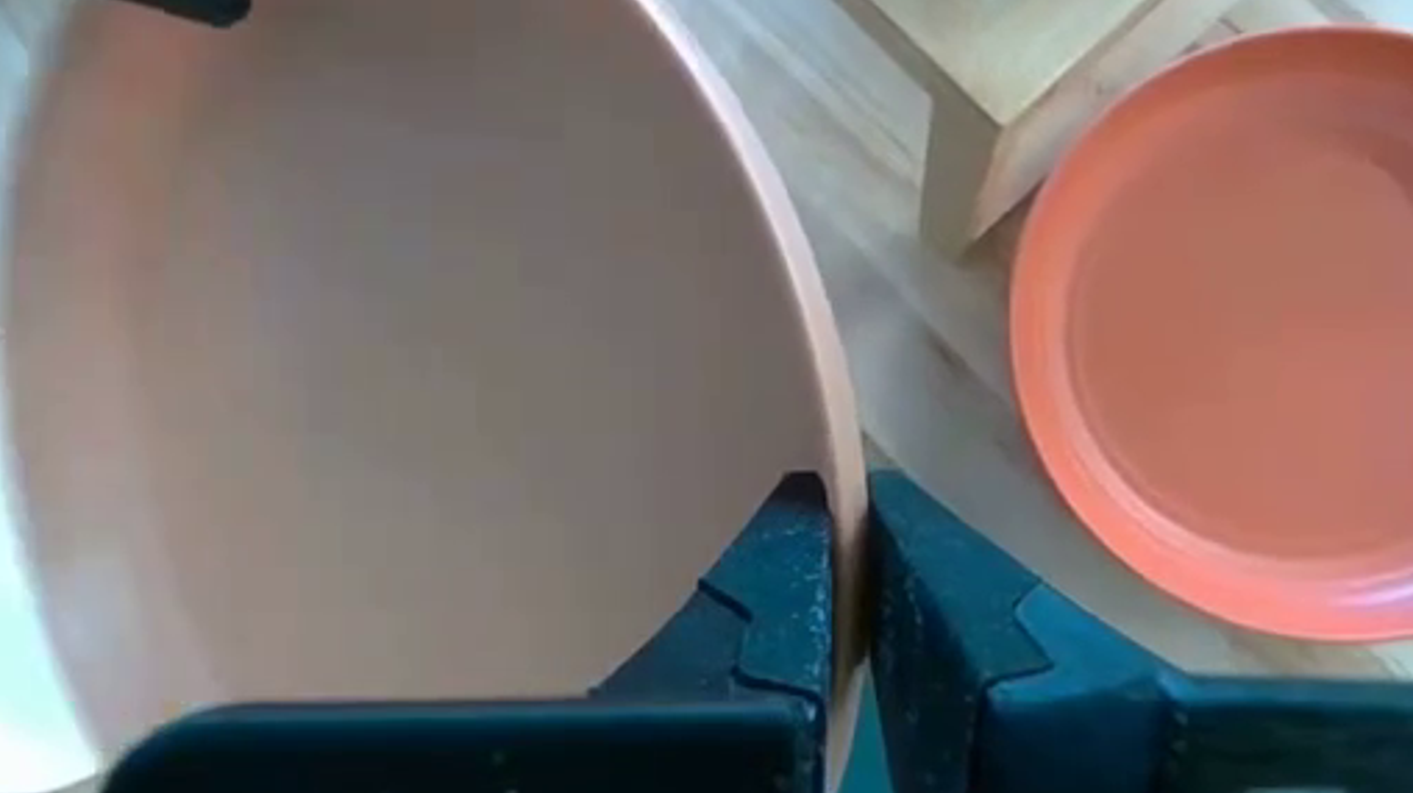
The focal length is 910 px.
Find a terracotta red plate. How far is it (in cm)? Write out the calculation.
Position in the image: (1328, 260)
Opposite edges: (1322, 31), (1322, 638)
Span in pixels = 638 − 31 = 607 px
True span ≈ 19.6 cm
Distance from the camera = focal length × true span / span in pixels = 910 × 19.6 / 607 = 29.4 cm
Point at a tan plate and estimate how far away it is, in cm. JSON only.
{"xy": [429, 379], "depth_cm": 15.8}
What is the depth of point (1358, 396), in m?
0.303
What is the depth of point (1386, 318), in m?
0.303
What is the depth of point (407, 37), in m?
0.138
